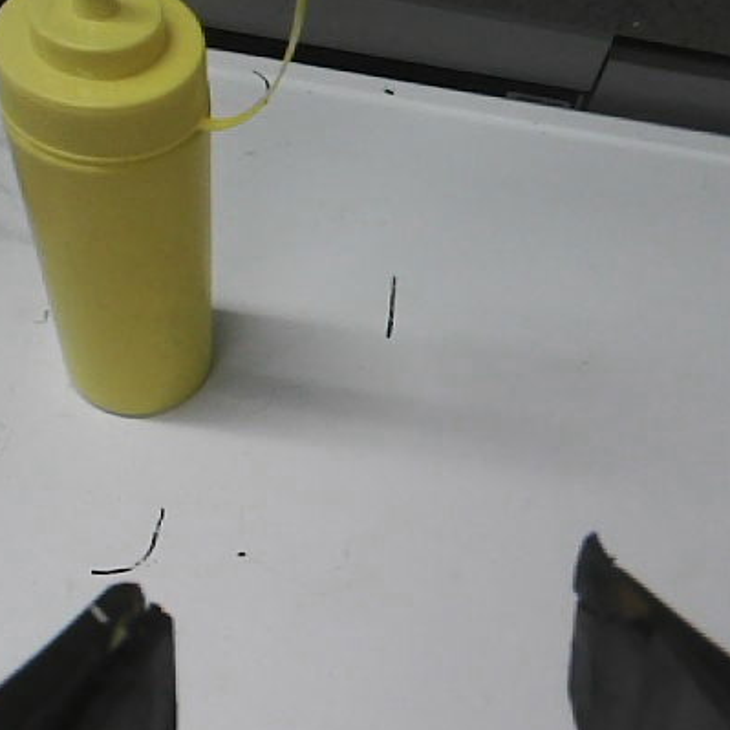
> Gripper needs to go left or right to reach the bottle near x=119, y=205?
left
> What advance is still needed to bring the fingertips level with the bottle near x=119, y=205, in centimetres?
18.1
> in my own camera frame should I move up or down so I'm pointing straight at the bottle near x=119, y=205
up
